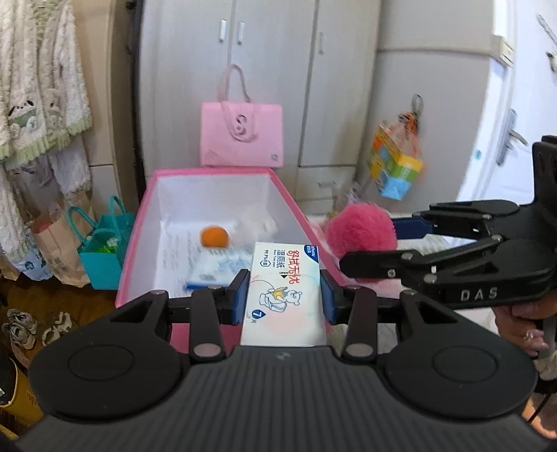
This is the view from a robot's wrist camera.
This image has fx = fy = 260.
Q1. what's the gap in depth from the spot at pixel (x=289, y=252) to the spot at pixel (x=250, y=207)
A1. About 0.316 metres.

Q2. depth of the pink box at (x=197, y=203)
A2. The camera is 0.442 metres from the pink box at (x=197, y=203).

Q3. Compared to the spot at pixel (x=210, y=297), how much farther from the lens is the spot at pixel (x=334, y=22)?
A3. Roughly 0.813 metres farther from the camera.

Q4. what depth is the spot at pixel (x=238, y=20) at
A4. Roughly 0.793 metres from the viewpoint.

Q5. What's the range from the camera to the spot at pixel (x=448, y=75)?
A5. About 0.703 metres from the camera.

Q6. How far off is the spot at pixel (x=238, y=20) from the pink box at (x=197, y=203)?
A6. They're about 0.815 metres apart.

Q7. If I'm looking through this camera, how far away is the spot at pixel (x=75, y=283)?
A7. Roughly 0.806 metres.

